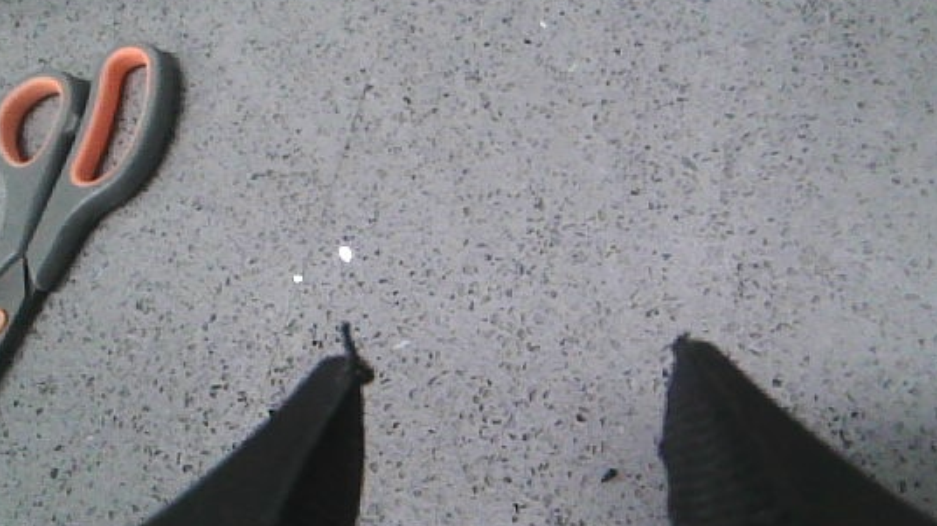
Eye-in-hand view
- L/R offset to the scissors at (60, 189): left 166 millimeters
- camera range to the scissors at (60, 189): 316 millimeters
